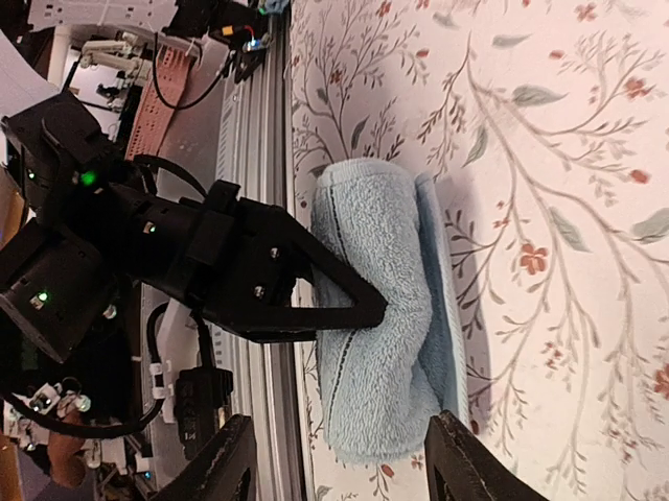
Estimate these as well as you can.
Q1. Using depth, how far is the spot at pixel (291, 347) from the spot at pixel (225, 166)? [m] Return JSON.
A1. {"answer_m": 0.263}

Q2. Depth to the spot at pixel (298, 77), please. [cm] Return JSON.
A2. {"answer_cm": 34.8}

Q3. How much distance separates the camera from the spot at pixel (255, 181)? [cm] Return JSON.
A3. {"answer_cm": 37.7}

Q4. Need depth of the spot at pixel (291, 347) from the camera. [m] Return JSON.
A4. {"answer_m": 0.298}

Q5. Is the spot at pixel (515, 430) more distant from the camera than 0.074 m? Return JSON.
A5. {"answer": true}

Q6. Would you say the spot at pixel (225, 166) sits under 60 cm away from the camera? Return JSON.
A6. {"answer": true}

